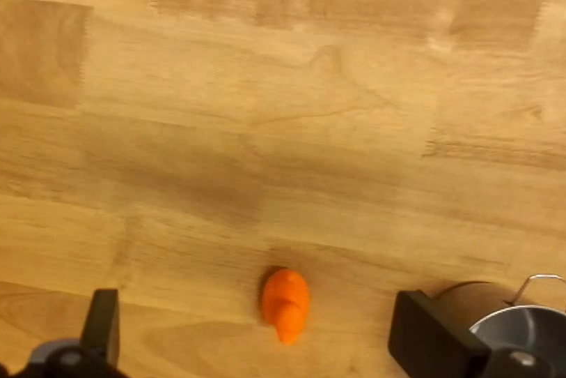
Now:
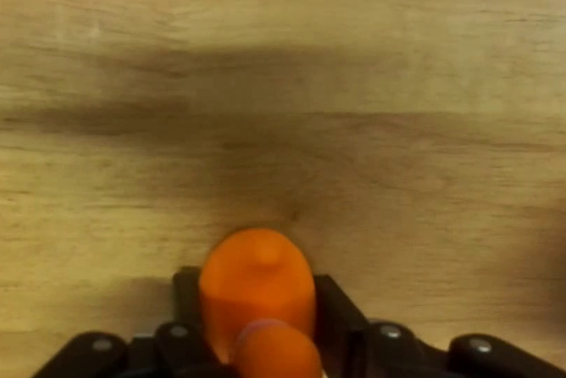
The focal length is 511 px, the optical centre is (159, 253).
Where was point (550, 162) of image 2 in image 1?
[395, 275]
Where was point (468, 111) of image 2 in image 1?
[364, 251]
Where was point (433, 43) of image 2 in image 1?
[352, 225]
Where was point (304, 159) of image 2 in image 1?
[300, 258]
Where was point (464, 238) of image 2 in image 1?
[361, 299]
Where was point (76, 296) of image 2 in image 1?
[199, 299]
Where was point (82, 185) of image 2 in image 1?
[212, 255]
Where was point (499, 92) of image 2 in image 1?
[376, 246]
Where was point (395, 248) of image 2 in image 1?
[333, 299]
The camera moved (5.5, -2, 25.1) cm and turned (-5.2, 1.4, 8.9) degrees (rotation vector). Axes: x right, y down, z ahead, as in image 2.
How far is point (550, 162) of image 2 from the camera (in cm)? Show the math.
In image 1: (395, 275)
Lens distortion: small
Corrected for the turn = (395, 275) rotated by (5.2, -1.4, -8.9) degrees = (378, 193)
Disparity in x = 378 - 550 = -172 px
Pixels from centre = 378 - 159 = 219 px
Depth = (focal length · move right - pixels from centre · move ahead) / disparity = (511 · 5.5 - 219 · 25.1) / (-172) = (2810.5 - 5496.9) / (-172) = -2686.4 / (-172) = 15.6 cm
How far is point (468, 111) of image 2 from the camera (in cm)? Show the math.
In image 1: (364, 251)
Lens distortion: small
Corrected for the turn = (364, 251) rotated by (5.2, -1.4, -8.9) degrees = (345, 174)
Disparity in x = 345 - 468 = -123 px
Pixels from centre = 345 - 159 = 186 px
Depth = (focal length · move right - pixels from centre · move ahead) / disparity = (511 · 5.5 - 186 · 25.1) / (-123) = (2810.5 - 4668.6) / (-123) = -1858.1 / (-123) = 15.1 cm
